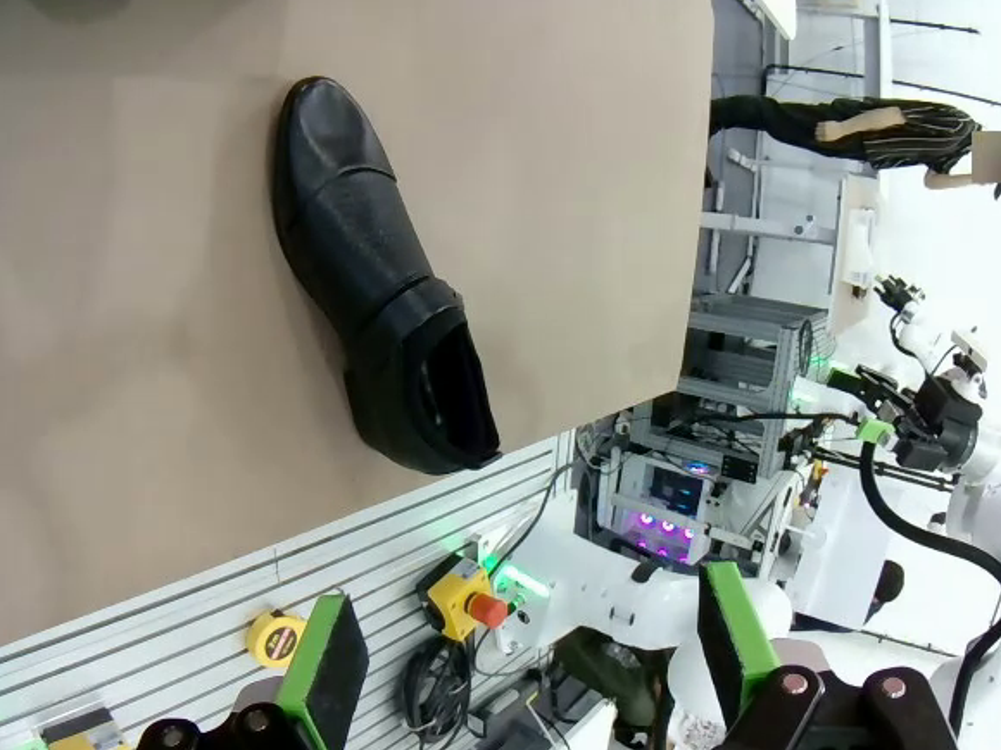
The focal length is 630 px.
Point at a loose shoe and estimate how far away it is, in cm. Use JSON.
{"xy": [378, 280], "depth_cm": 35.3}
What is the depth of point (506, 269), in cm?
54.1
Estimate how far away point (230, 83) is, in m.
0.298
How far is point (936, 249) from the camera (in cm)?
314.8
